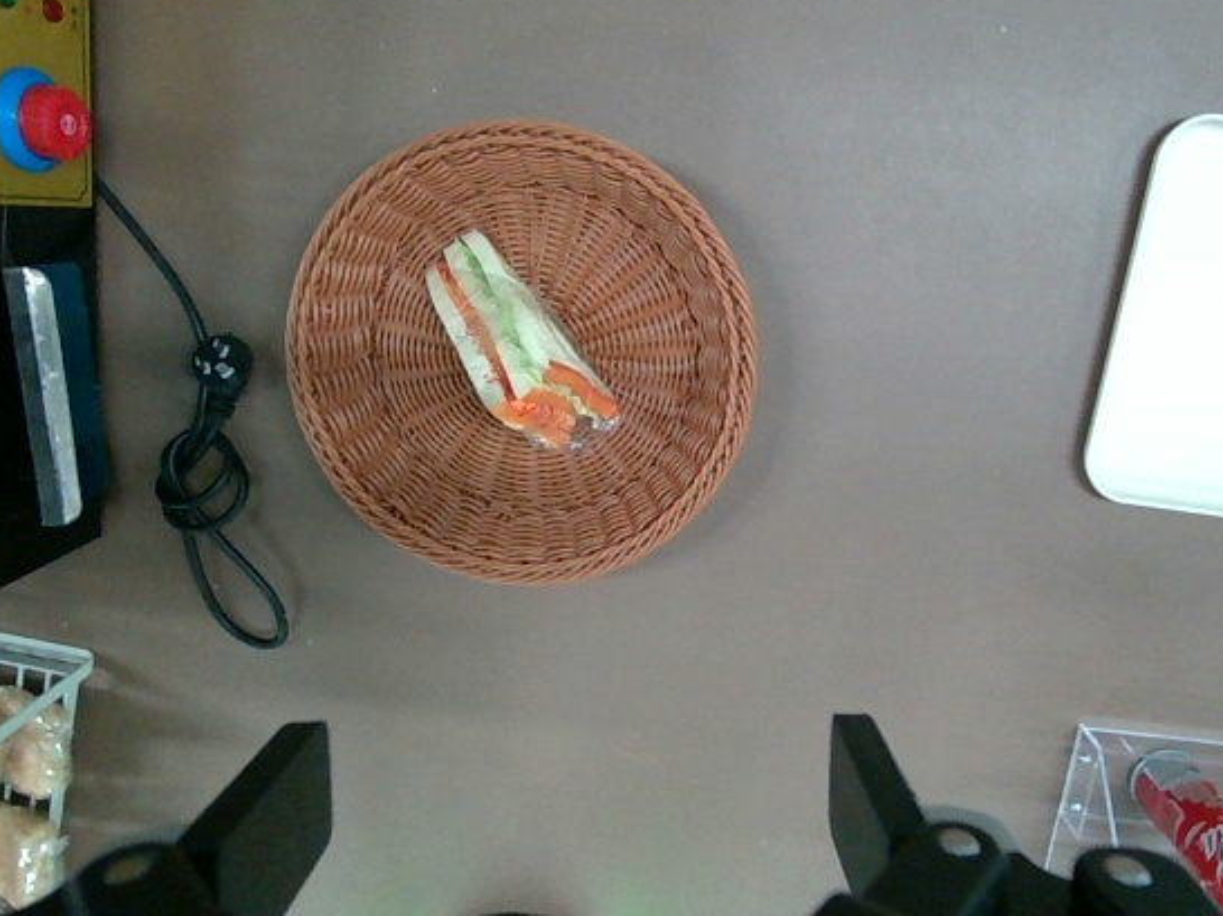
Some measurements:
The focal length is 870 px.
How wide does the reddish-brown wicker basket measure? 11.6 inches.
